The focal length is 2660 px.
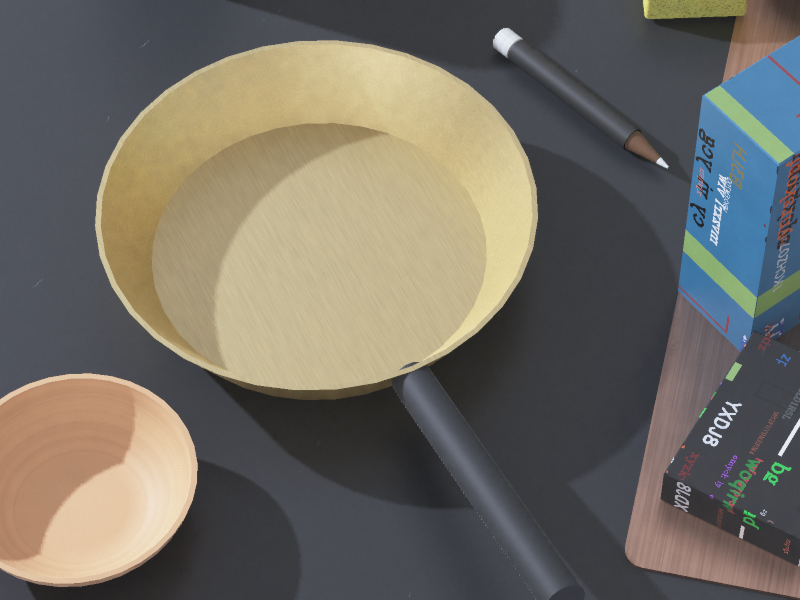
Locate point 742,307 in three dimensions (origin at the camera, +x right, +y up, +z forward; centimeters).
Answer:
(18.1, -0.4, 140.4)

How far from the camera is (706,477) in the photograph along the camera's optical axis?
4.450 ft

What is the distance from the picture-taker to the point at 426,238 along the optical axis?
1.478 metres

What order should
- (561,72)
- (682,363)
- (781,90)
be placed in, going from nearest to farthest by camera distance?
(781,90) → (682,363) → (561,72)

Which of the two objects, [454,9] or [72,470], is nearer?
[72,470]

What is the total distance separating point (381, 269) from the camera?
1466 millimetres

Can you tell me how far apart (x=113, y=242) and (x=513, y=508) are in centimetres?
28.4

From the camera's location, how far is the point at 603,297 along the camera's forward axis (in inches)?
57.41

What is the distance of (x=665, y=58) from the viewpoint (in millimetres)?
1559

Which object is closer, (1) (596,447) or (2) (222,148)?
(1) (596,447)

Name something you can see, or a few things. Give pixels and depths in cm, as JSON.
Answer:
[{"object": "pan", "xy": [331, 241], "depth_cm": 147.8}]

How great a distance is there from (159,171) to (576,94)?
0.243 meters

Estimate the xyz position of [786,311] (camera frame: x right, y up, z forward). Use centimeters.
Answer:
(20.7, -0.6, 142.2)

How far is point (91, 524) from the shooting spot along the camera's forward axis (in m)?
1.372

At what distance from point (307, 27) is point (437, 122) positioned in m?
0.121

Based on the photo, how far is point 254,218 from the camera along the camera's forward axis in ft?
4.882

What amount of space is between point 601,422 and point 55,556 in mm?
295

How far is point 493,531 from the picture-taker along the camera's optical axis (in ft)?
4.284
